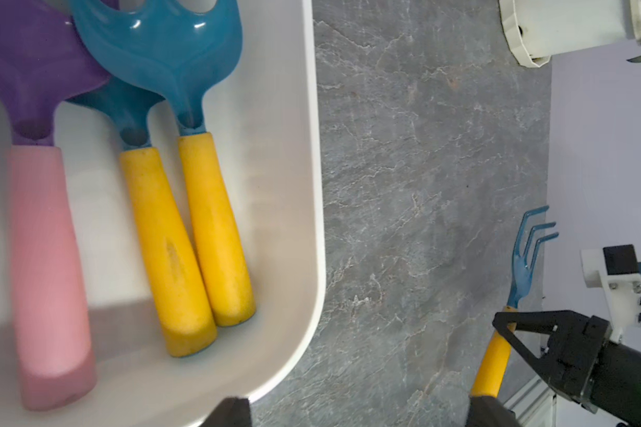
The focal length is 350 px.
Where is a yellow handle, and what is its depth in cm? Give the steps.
Location: (187, 328)
Opposite edges: (138, 149), (195, 352)
Apparent size = √((195 − 138)² + (352 − 149)²) = 211 px
Real size ≈ 9.9 cm
Depth = focal length × real size / apparent size = 350 × 9.9 / 211 = 16.4 cm
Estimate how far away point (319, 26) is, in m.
0.26
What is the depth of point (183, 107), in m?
0.17
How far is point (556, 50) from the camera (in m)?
0.47
